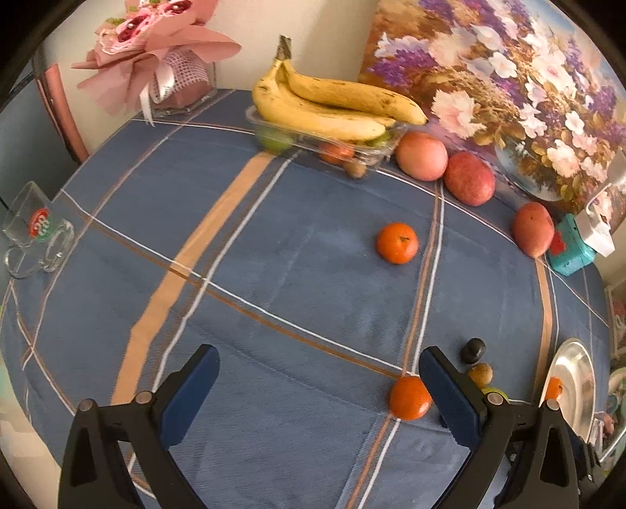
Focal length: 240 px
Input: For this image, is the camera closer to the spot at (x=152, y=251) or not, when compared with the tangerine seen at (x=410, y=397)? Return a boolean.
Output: false
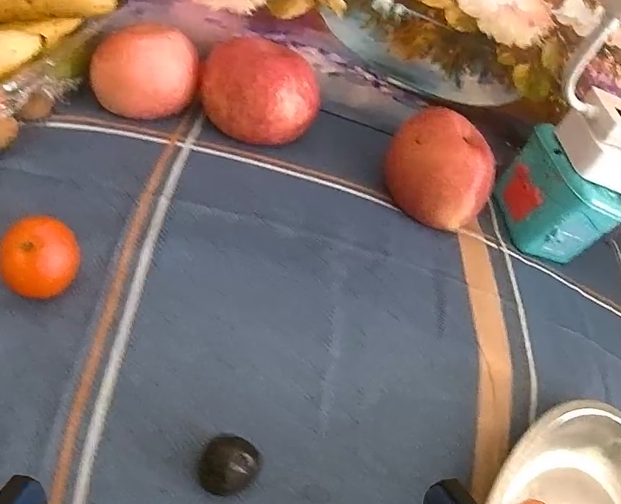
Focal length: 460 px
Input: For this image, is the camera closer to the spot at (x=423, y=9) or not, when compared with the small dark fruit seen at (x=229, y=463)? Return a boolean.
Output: false
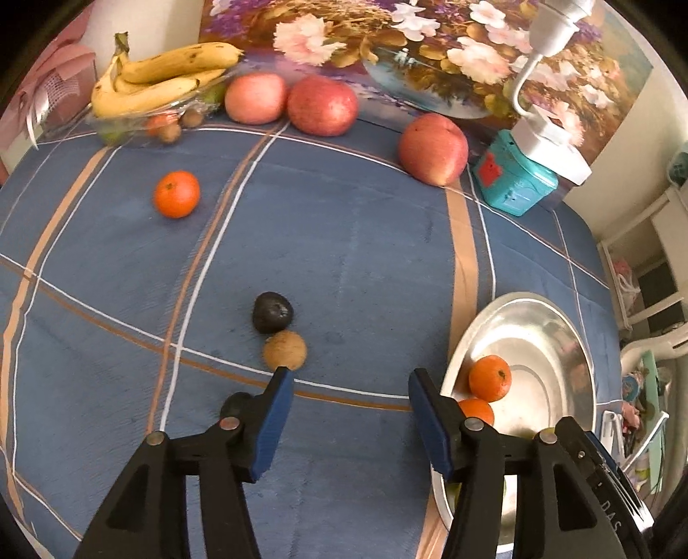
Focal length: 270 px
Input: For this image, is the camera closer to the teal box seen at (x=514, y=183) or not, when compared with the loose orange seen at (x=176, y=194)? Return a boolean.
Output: false
